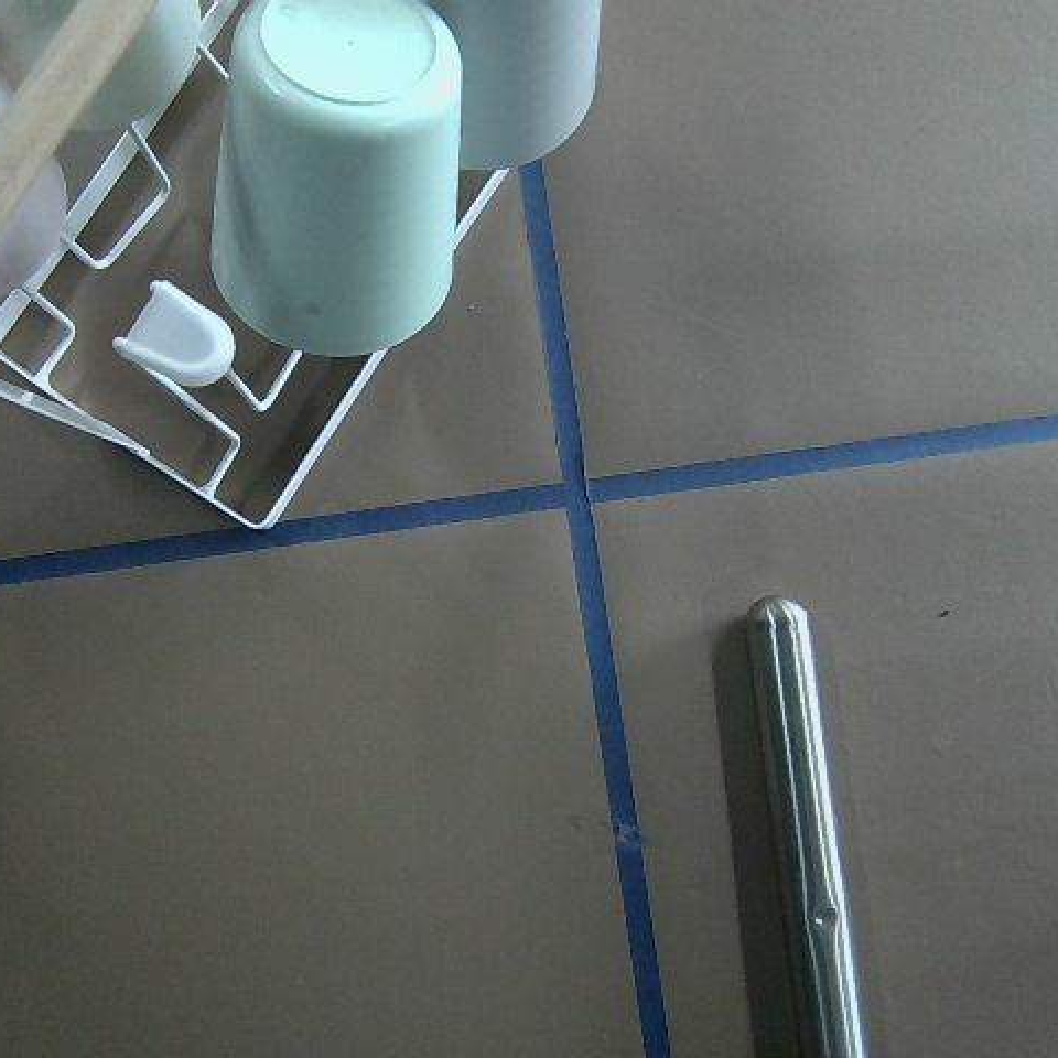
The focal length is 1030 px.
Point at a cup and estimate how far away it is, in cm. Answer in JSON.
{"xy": [340, 144], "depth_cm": 24.7}
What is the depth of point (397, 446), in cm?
40.0
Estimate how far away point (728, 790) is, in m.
0.396
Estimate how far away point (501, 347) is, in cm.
40.2
